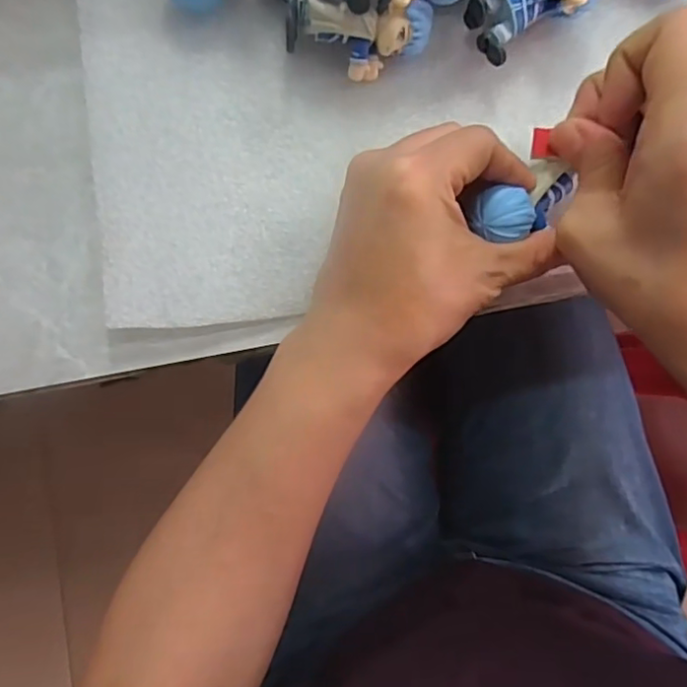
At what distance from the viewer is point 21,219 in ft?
0.862

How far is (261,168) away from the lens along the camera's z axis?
0.880ft

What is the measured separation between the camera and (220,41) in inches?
10.80

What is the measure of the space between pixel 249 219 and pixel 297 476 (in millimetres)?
114

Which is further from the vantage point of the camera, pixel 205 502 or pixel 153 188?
pixel 153 188

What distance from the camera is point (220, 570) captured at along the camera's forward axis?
0.227 m

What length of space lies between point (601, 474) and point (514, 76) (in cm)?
27.6

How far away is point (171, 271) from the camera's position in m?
0.255

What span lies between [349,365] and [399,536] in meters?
0.247

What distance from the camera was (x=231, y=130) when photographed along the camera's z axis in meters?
0.268

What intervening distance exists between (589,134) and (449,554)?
29.6 centimetres

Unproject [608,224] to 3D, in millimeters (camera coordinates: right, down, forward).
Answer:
(94, -42, 215)

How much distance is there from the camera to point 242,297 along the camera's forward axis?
25.9cm

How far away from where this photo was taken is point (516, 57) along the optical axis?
28.2 cm

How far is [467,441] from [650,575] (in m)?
0.154

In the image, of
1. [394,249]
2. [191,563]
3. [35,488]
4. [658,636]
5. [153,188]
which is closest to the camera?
[394,249]

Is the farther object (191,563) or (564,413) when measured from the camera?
(564,413)

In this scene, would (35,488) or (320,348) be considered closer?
(320,348)

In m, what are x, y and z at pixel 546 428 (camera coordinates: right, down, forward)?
(0.142, 0.060, 0.424)

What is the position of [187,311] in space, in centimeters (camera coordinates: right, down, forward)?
(-6.6, -1.3, 25.3)

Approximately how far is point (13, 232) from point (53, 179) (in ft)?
0.095

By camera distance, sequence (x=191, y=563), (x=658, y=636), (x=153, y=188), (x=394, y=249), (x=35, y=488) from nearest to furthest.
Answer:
1. (x=394, y=249)
2. (x=191, y=563)
3. (x=153, y=188)
4. (x=658, y=636)
5. (x=35, y=488)

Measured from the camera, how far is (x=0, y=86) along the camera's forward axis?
0.882 feet
